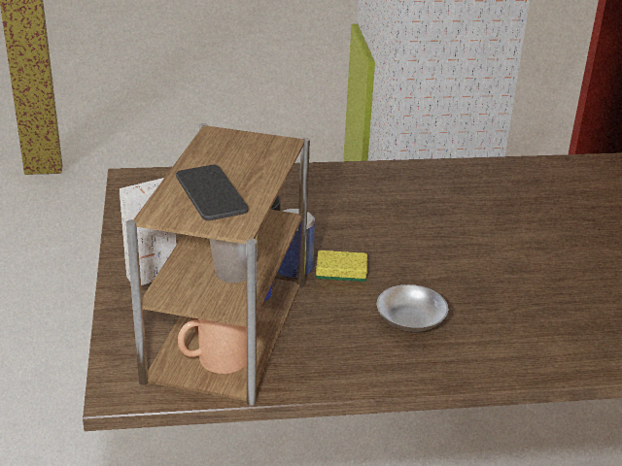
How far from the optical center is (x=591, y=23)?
15.882 ft

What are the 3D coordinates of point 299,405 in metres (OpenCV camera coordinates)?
(-0.017, 0.268, 1.523)

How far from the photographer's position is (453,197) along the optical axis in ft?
6.807

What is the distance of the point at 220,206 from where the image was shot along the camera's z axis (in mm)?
1422

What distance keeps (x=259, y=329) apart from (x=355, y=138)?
1.426m

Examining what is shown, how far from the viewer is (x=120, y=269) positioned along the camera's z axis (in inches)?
71.36

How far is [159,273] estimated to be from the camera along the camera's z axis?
154.3 centimetres

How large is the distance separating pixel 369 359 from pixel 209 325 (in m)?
0.281

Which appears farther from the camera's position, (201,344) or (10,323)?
(10,323)

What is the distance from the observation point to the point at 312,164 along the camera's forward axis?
85.69 inches

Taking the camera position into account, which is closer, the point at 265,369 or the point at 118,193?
the point at 265,369

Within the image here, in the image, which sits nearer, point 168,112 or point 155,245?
point 155,245

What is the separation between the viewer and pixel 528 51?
4503 mm

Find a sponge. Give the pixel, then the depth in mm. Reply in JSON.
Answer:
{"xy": [341, 266], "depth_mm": 1800}

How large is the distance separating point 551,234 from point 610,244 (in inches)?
4.56

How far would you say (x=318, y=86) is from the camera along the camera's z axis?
4099 millimetres

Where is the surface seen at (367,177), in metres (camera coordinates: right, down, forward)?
(0.124, -0.122, 2.137)

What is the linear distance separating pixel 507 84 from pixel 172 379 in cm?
139.1
